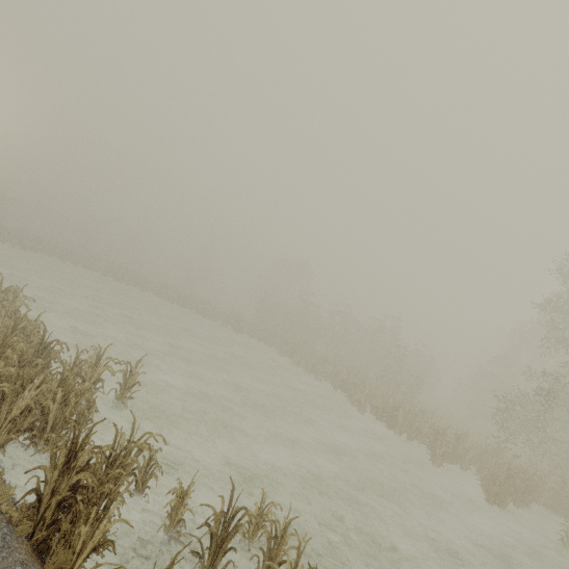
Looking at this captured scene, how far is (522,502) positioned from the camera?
550 inches

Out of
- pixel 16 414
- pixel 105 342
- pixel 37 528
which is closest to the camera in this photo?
pixel 37 528

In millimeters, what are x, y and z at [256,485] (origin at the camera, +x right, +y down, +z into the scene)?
(-752, 5161, 8814)

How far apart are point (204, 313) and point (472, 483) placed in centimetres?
2735

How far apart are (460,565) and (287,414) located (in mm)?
8089

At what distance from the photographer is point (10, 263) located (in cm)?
2560

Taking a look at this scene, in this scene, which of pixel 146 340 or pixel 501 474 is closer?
pixel 501 474

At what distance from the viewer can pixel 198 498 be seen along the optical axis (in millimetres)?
7377

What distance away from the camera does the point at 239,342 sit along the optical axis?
3224 cm

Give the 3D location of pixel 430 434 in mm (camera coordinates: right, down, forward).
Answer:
(6882, 7129, 16556)

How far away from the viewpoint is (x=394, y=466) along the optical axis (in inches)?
556

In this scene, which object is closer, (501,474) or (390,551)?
(390,551)

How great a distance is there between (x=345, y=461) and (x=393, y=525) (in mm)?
3288

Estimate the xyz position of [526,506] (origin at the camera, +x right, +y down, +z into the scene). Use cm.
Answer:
(937, 860, 1381)

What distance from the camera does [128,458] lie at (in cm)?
534

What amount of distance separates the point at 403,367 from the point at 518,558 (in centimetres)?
1972

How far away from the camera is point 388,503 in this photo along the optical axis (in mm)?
10636

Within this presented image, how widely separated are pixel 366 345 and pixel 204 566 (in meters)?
34.9

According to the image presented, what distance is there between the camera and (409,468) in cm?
1457

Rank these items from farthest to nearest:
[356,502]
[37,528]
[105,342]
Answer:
1. [105,342]
2. [356,502]
3. [37,528]

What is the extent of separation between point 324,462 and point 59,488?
30.3 feet

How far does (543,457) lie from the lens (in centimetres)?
1726

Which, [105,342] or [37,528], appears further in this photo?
[105,342]
